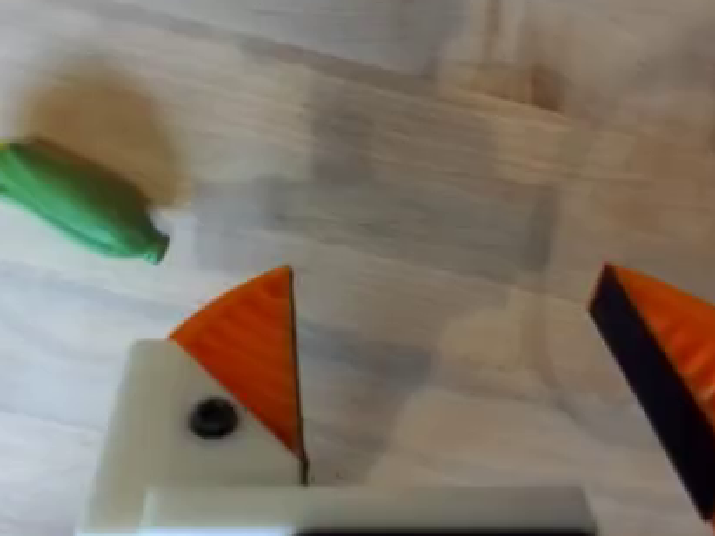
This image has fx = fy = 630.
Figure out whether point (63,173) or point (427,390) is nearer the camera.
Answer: point (63,173)
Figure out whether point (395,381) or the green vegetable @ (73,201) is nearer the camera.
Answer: the green vegetable @ (73,201)
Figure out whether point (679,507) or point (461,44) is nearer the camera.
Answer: point (461,44)
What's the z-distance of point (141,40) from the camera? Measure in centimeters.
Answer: 29.1cm
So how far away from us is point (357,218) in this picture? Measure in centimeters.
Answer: 32.9cm
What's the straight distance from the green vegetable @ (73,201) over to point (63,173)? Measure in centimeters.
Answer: 1.4cm
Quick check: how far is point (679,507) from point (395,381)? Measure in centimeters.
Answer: 20.2cm
